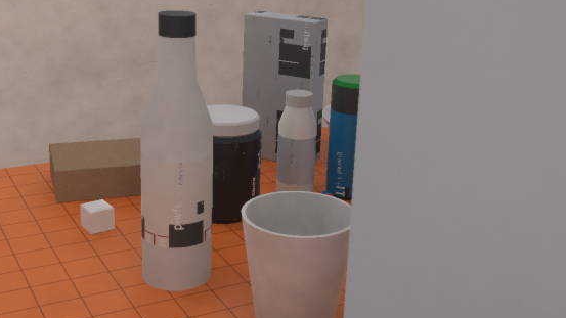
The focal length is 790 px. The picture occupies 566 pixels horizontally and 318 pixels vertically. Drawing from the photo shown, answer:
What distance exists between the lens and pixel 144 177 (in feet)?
2.132

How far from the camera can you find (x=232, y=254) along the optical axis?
0.741m

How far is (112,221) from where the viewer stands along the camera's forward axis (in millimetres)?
776

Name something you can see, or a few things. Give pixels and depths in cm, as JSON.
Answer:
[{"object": "cube", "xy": [97, 217], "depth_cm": 76.5}, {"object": "bottle", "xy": [176, 165], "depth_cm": 63.4}, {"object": "box", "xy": [281, 69], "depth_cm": 94.7}, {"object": "cup", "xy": [296, 264], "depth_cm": 57.8}]

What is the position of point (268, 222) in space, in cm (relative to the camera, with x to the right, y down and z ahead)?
(-1.2, 5.2, 64.5)

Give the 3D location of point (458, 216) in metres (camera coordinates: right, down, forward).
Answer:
(0.057, 0.018, 0.254)

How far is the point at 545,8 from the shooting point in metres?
0.218

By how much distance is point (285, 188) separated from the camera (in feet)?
2.876

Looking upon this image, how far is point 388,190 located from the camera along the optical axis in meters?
0.272

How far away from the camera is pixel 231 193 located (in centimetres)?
78.8

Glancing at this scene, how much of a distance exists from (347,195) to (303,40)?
19.4 cm

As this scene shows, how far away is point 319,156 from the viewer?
3.282 ft
